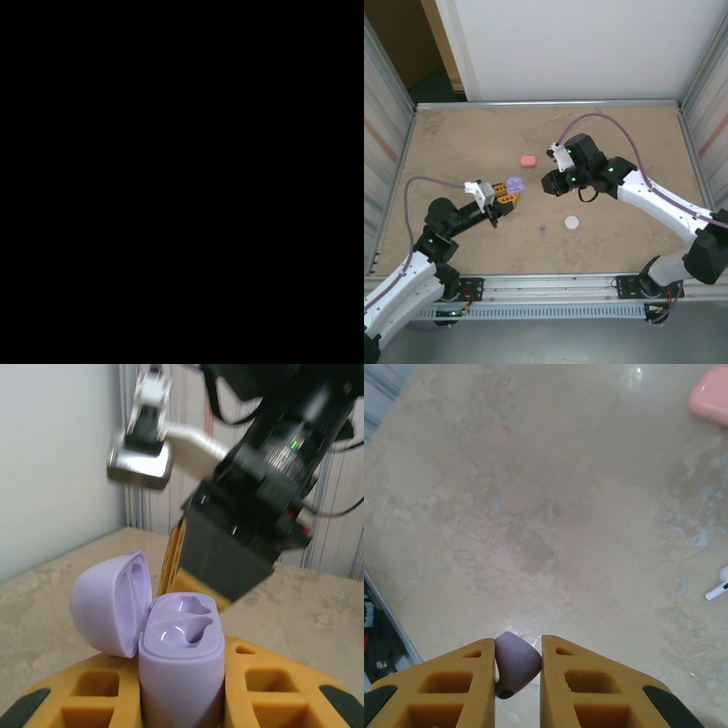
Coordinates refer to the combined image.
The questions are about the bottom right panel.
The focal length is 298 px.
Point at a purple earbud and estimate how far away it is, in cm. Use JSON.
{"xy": [518, 664], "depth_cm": 8.4}
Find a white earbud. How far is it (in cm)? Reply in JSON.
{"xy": [724, 582], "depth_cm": 23.2}
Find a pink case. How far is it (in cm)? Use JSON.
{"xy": [727, 385], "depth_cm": 25.1}
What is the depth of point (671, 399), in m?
0.292
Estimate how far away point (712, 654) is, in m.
0.233
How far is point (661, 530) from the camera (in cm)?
27.1
